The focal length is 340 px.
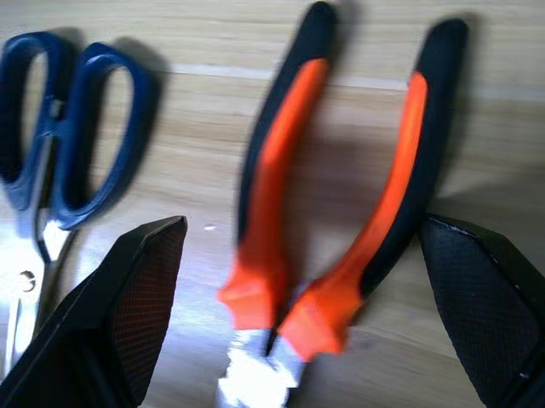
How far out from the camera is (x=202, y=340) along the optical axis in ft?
0.41

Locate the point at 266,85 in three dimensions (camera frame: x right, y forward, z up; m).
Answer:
(-0.001, 0.123, 0.043)

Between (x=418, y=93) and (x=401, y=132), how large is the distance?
0.45 inches

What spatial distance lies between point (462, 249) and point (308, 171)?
5.3 centimetres

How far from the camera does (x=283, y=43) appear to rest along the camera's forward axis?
4.78 inches

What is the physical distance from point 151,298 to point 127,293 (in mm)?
12

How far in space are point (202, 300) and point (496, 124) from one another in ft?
0.37

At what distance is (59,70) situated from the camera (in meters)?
0.15

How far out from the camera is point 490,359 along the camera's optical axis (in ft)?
0.22

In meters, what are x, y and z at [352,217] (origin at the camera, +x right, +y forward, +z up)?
(0.027, 0.109, -0.004)

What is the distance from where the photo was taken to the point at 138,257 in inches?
2.71

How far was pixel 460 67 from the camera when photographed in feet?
0.32

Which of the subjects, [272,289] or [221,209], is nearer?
[272,289]

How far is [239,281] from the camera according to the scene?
104 mm

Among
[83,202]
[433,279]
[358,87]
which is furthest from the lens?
[83,202]

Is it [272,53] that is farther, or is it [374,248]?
[272,53]

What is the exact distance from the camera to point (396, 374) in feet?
0.33

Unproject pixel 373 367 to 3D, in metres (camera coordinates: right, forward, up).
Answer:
(0.032, 0.104, -0.051)

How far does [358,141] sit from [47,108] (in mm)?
132

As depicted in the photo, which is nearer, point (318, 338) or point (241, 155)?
point (318, 338)

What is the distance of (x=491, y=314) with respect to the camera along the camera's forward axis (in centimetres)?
6.7

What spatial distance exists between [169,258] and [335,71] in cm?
8.1

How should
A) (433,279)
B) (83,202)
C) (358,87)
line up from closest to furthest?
(433,279) → (358,87) → (83,202)
